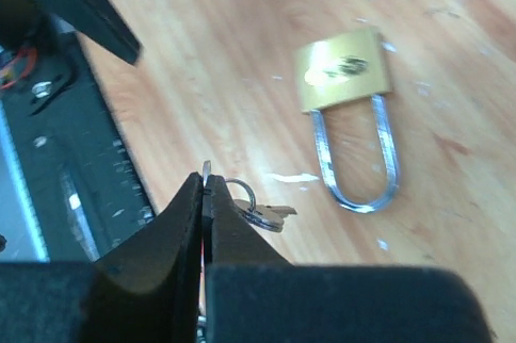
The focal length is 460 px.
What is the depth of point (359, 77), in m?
0.288
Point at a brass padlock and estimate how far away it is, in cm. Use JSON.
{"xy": [341, 66], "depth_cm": 29.4}
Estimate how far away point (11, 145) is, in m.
0.466
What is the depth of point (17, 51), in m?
0.475
